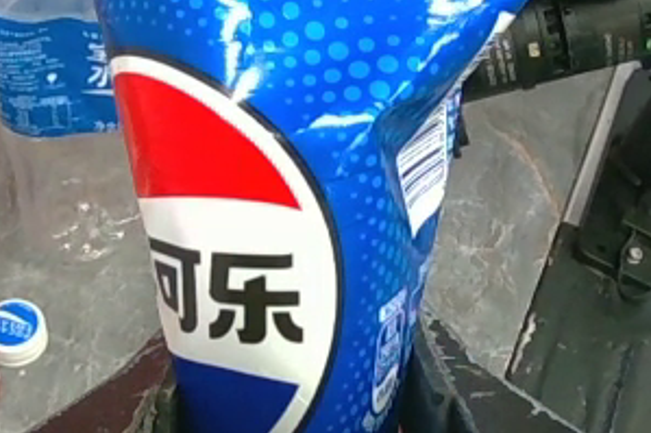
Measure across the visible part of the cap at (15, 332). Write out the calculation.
Actual size: about 3.3 cm
Endpoints: (0, 302), (30, 362)
Size in the image = sqrt((30 - 0)^2 + (362 - 302)^2) = 67 px
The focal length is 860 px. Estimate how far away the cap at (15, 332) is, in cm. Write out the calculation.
Distance from the camera = focal length * actual size / size in the image = 860 * 3.3 / 67 = 42.4 cm
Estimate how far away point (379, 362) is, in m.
0.106
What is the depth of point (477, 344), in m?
0.477
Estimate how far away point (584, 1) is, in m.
0.376
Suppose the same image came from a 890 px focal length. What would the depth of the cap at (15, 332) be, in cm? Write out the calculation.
Distance from the camera = focal length * actual size / size in the image = 890 * 3.3 / 67 = 43.8 cm
